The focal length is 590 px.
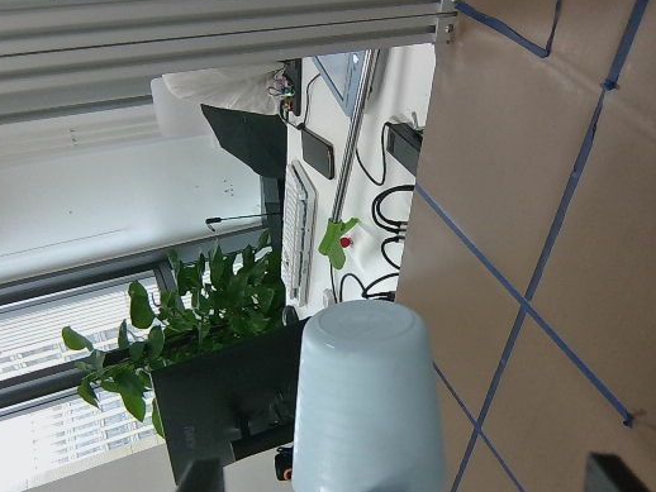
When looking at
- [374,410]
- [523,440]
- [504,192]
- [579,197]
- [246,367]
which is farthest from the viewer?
[246,367]

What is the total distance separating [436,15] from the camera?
59.0 centimetres

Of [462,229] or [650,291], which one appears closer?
[650,291]

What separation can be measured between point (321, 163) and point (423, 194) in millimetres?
518

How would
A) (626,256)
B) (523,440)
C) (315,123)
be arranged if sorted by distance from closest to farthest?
(626,256) < (523,440) < (315,123)

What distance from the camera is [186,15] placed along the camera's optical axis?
500 millimetres

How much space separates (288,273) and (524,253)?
107.6 centimetres

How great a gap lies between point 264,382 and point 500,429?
575 millimetres

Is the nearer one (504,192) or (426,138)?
(504,192)

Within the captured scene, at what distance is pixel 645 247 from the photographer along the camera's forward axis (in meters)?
0.459

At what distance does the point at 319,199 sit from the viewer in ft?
4.346

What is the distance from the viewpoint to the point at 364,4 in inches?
21.85

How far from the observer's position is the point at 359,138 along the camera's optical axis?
3.496 feet

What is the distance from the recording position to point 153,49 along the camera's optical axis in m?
0.501

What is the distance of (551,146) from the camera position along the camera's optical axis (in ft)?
1.743

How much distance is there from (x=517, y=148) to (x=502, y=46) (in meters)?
0.098

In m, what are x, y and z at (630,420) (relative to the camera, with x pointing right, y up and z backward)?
(0.273, -0.158, -0.517)

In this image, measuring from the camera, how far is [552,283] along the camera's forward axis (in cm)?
57.2

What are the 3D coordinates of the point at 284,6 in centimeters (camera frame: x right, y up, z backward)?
(-3.8, 21.2, -52.8)

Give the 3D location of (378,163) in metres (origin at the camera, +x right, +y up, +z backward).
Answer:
(0.086, 0.142, -1.014)

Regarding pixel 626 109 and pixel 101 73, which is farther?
pixel 101 73

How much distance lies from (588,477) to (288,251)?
1457 millimetres

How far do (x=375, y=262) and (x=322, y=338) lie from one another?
0.840 meters
